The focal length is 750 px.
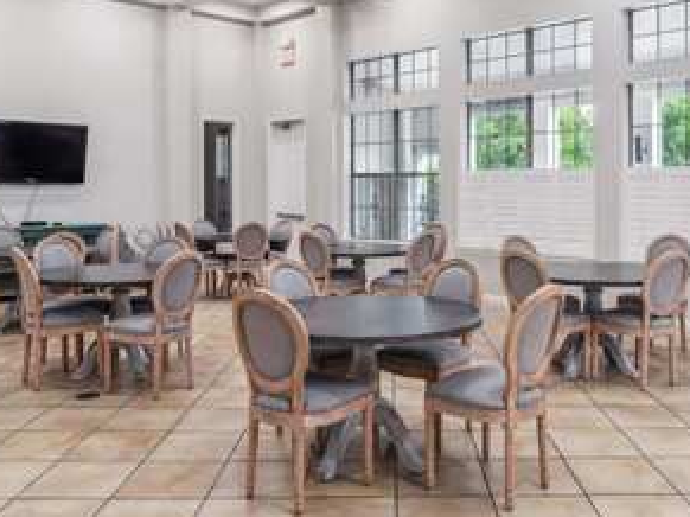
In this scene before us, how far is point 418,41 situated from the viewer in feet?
26.7

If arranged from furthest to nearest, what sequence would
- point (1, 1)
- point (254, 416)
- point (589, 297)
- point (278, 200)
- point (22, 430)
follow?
1. point (278, 200)
2. point (1, 1)
3. point (589, 297)
4. point (22, 430)
5. point (254, 416)

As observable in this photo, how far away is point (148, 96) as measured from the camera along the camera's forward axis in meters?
9.37

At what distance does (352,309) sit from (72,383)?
2.33 m

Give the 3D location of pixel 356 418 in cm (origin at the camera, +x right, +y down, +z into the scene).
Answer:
(7, 76, 372)

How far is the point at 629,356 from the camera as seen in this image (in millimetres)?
5293

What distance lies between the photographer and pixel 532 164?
7.22 meters

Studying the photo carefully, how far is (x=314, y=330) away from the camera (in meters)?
3.18

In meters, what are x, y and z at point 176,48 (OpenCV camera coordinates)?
(-2.09, -2.65, 9.34)

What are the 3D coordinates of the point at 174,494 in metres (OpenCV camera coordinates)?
(-0.69, 0.96, 3.26)

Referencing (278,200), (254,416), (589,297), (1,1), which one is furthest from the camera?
(278,200)

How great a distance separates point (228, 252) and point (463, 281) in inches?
186

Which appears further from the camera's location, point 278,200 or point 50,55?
point 278,200

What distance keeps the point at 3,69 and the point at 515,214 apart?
5.75 m

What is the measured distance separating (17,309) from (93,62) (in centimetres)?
337

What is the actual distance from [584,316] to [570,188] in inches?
93.3

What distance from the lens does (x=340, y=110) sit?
30.3ft

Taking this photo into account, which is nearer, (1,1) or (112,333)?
(112,333)

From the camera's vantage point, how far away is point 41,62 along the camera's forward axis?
337 inches

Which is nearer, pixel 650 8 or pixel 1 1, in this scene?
pixel 650 8

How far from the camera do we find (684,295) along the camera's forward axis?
4790mm

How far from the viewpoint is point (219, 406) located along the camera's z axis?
448cm

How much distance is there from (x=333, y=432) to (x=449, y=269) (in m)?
1.12
